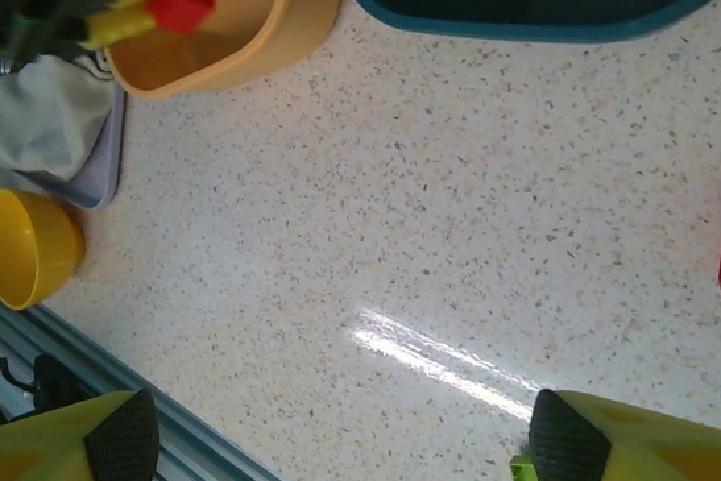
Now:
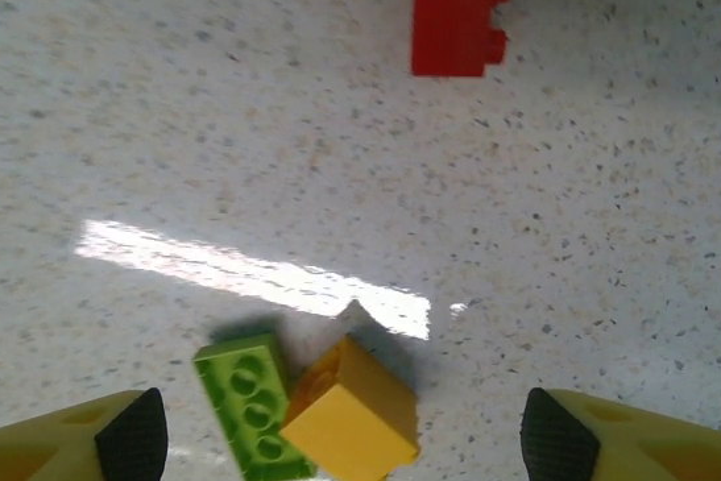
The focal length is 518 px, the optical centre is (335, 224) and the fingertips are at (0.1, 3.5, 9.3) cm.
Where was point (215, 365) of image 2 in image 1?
[524, 472]
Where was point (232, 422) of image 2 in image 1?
out of view
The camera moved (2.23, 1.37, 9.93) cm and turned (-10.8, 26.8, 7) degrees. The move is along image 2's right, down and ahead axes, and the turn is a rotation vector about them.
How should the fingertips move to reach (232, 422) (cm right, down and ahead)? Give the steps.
Match in image 1: out of view, so can't triangulate
Depth by eye ≈ 21.1 cm
Right of the camera = (x - centre x) × depth / focal length = (232 - 335) × 21.1 / 518 = -4.2 cm
Down from the camera = (y - centre y) × depth / focal length = (422 - 224) × 21.1 / 518 = 8.1 cm
Offset = (right, down, depth) - fingertips = (-4.2, 8.1, 21.1) - (0.1, 3.5, 9.3) = (-4.3, 4.6, 11.8) cm
Between the fingers? no
